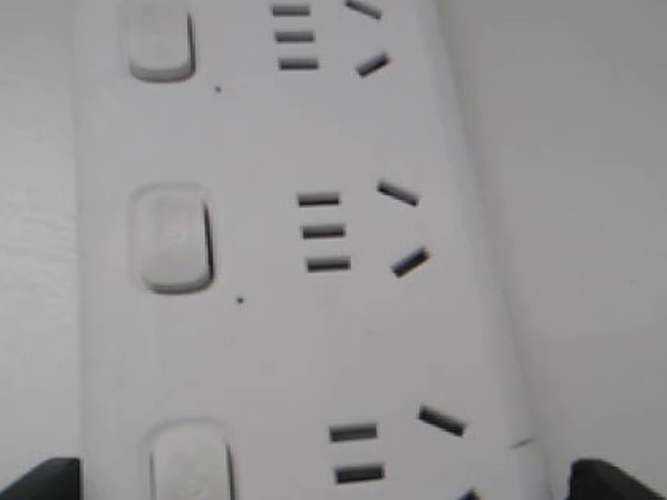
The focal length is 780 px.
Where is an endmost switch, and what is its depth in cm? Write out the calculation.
Pixel: (189, 454)
Edge pixels: (153, 494), (232, 488)
Size in the image = √((232 - 153)² + (494 - 488)²) = 79 px
True size ≈ 1.1 cm
Depth = focal length × true size / size in the image = 780 × 1.1 / 79 = 10.9 cm
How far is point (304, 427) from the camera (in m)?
0.12
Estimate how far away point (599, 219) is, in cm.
17.3
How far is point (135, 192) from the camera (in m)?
0.13
